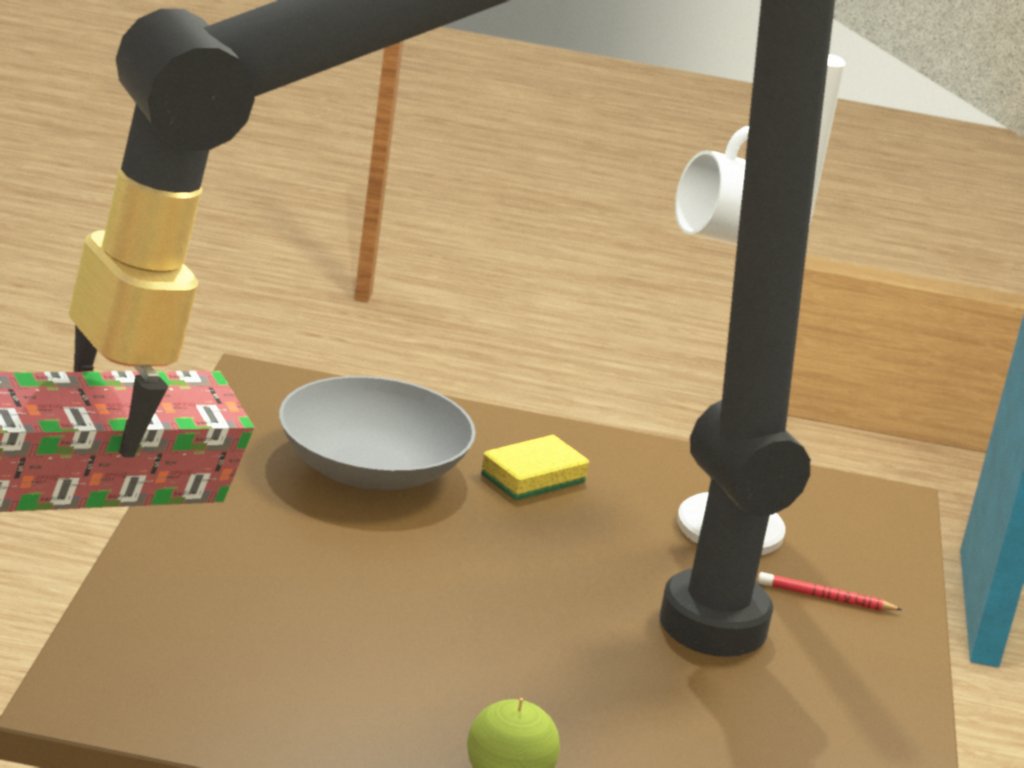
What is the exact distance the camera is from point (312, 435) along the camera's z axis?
2078mm

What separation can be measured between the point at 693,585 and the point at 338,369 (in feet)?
8.289

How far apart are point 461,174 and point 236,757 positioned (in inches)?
149.91

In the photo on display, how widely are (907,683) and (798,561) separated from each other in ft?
0.642

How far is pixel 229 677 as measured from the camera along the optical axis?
68.29 inches

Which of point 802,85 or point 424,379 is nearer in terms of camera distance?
point 802,85

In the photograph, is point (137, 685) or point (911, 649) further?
point (911, 649)

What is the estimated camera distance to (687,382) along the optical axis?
4.508 meters

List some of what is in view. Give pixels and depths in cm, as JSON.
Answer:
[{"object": "bowl", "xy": [376, 431], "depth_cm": 211.4}]

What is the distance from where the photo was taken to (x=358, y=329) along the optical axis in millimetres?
4513

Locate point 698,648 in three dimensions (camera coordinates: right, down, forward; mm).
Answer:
(157, 222, 1857)

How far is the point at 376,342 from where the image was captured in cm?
447.1

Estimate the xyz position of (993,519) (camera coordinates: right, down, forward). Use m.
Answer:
(0.813, 0.229, 3.725)

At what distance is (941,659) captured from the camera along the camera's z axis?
6.256ft

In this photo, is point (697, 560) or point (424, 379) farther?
point (424, 379)

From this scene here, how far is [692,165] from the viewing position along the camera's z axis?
6.578 feet

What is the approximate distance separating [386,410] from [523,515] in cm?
18.9

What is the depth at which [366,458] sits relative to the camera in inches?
81.64
